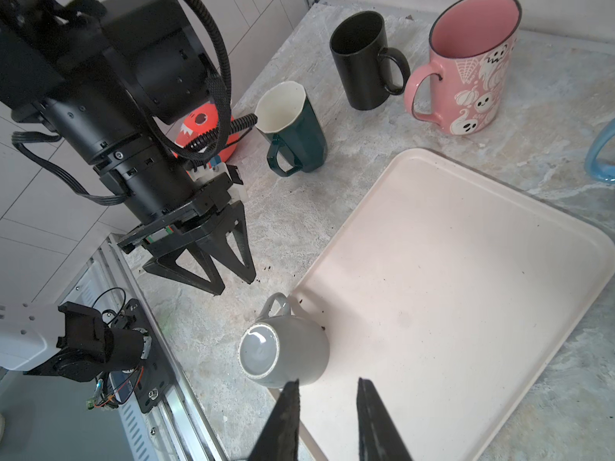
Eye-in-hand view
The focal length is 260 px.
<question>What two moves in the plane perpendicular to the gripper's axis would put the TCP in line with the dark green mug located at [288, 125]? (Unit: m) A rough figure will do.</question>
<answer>0.06 to the left and 0.07 up</answer>
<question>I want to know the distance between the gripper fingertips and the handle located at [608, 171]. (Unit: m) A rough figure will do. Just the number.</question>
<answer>0.37</answer>
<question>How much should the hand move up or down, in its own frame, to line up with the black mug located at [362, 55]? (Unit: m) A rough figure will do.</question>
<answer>0.15 up</answer>
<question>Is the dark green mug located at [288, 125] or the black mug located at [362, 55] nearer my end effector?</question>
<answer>dark green mug</answer>
